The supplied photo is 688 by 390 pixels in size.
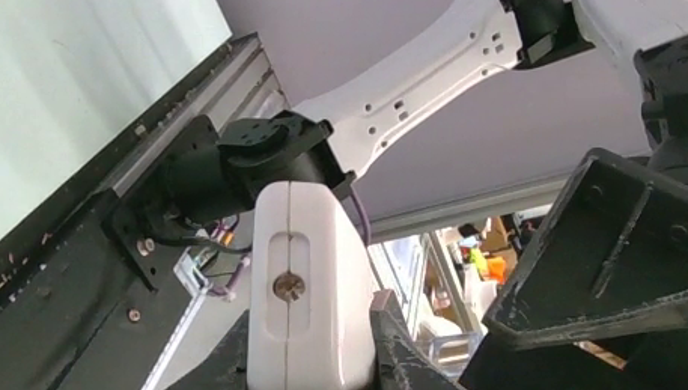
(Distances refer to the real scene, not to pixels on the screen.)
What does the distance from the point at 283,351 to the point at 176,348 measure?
0.444 m

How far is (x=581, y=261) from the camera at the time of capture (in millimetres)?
207

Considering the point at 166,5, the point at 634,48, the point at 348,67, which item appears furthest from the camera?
the point at 348,67

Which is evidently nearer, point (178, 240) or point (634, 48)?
point (634, 48)

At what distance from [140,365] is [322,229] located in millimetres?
403

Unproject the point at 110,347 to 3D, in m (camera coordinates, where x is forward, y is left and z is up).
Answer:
(0.441, 0.163, -0.106)

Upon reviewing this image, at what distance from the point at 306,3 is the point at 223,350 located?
2.304 ft

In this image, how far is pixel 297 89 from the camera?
2.718 ft

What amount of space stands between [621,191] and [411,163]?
25.23 inches

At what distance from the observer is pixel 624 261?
20.9 cm

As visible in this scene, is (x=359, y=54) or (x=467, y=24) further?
(x=359, y=54)

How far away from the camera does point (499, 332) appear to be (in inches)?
7.27

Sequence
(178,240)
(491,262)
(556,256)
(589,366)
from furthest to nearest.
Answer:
1. (491,262)
2. (178,240)
3. (589,366)
4. (556,256)

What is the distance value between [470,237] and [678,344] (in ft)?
3.914

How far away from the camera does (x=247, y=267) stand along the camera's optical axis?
2.067ft

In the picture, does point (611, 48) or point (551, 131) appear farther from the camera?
point (551, 131)

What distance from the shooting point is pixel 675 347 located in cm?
23.9

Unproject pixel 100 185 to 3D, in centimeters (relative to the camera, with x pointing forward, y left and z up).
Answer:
(48.2, 18.3, 0.6)

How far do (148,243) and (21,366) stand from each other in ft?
0.482

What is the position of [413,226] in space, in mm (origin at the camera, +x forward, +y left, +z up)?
(892, -94, -45)

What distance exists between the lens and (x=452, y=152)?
0.841m

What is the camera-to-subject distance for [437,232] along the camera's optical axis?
1345 millimetres

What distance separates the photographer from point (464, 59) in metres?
0.529
